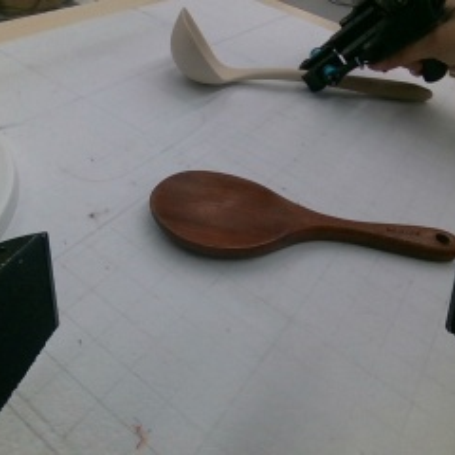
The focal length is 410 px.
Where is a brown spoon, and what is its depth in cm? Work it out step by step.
Pixel: (222, 215)
Opposite edges: (151, 201), (448, 261)
Size in the image = sqrt((448 - 151)^2 + (261 - 201)^2) = 303 px
Physical size ≈ 20.4 cm
Depth = focal length * physical size / size in the image = 410 * 20.4 / 303 = 27.6 cm
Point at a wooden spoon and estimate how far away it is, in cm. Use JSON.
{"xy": [200, 65], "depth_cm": 39.2}
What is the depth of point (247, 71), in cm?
43.0
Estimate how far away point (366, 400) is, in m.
0.204
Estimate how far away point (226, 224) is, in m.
0.264
